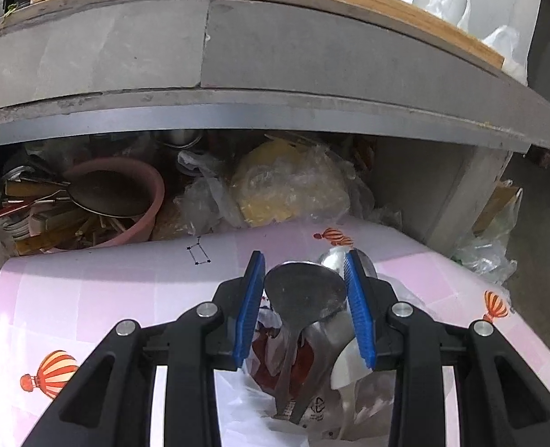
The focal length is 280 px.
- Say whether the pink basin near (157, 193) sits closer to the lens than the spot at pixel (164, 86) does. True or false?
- False
